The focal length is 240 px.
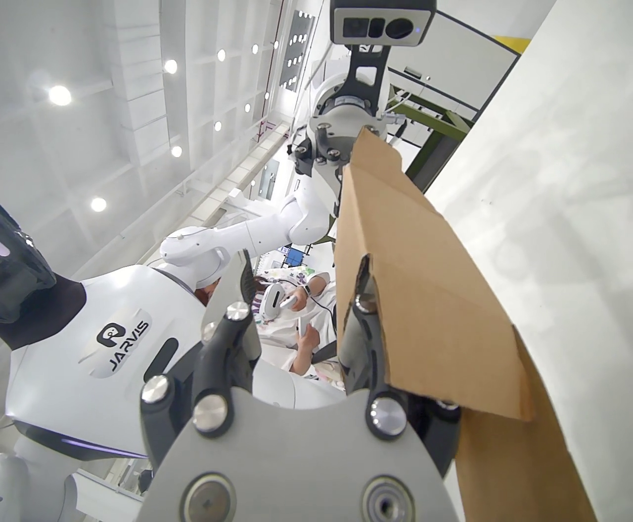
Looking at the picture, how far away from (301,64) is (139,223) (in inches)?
219.36

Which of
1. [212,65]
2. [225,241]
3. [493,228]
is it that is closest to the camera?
[493,228]

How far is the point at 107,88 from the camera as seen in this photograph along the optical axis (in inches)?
138.29

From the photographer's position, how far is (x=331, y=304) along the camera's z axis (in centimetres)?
93.4

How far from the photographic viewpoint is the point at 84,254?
160.14 inches

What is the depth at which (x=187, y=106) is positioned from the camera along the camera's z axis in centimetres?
454.5

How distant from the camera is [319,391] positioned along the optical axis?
1.621ft

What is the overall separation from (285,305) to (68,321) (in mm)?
723

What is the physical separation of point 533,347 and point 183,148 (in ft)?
19.936

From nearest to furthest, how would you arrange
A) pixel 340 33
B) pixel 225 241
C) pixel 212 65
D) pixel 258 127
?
pixel 340 33, pixel 225 241, pixel 212 65, pixel 258 127

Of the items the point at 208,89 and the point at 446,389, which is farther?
the point at 208,89

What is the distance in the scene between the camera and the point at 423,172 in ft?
3.353

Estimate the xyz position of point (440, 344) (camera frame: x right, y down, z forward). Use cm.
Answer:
(4.4, 3.3, 7.7)

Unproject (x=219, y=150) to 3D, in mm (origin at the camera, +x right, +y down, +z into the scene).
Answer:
(-2383, -2517, 6086)

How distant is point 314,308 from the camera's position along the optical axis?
96.1 centimetres

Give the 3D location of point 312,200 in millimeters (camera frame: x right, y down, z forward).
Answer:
(2, -94, 472)

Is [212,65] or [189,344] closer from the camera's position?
[189,344]

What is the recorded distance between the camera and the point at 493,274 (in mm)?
305

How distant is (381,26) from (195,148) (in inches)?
243.65

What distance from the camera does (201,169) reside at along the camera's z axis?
568.7 cm

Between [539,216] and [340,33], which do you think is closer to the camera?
[340,33]

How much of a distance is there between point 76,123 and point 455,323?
17.259 ft

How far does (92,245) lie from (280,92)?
588.4 centimetres
